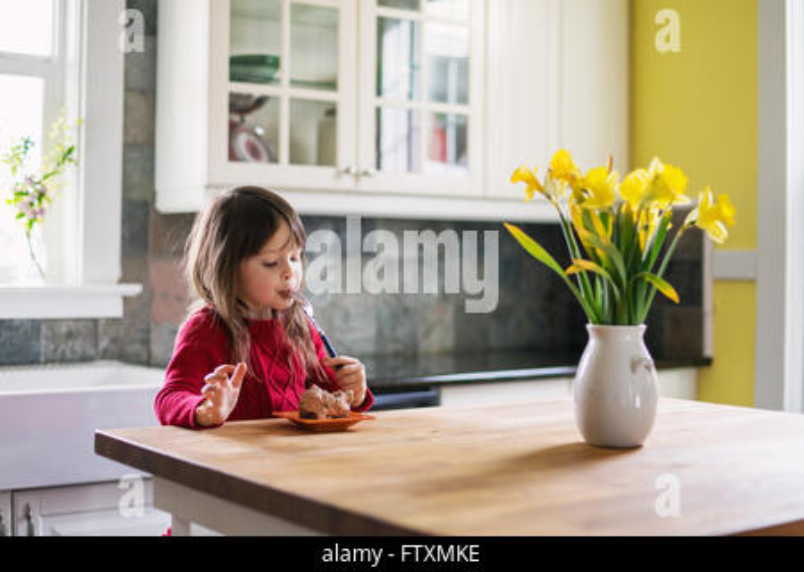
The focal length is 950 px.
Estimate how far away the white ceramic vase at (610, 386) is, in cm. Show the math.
Edges: (615, 325), (615, 448)
Actual size ≈ 17.8 cm
Size in pixels = 448 - 325 = 123 px
Depth = focal length × actual size / size in pixels = 950 × 17.8 / 123 = 137.5 cm
